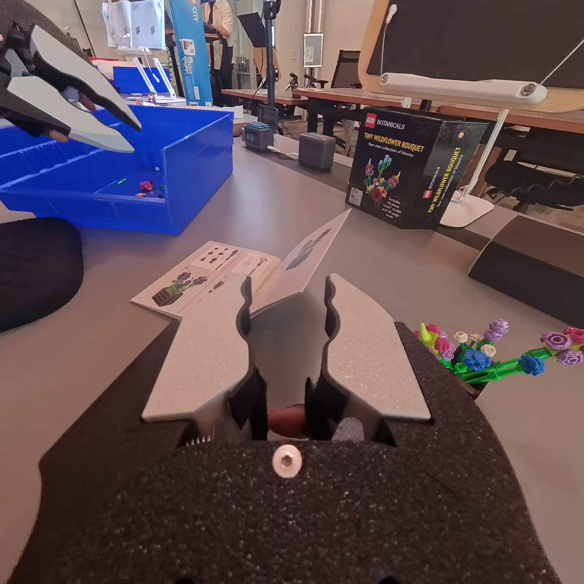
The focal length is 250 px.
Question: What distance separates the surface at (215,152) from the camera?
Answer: Roughly 38.9 centimetres

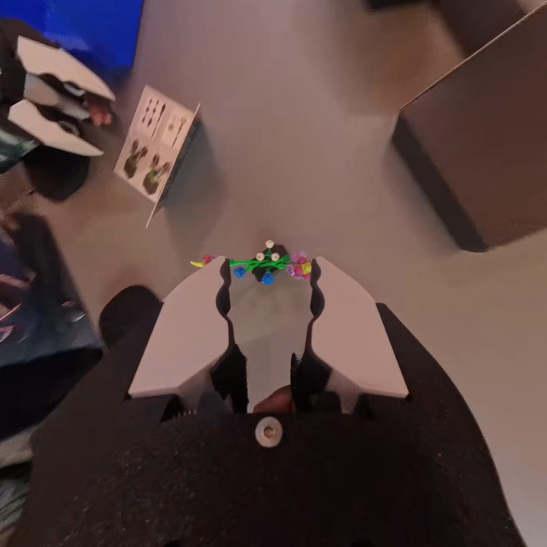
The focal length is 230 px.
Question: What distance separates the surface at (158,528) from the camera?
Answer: Roughly 3.8 centimetres

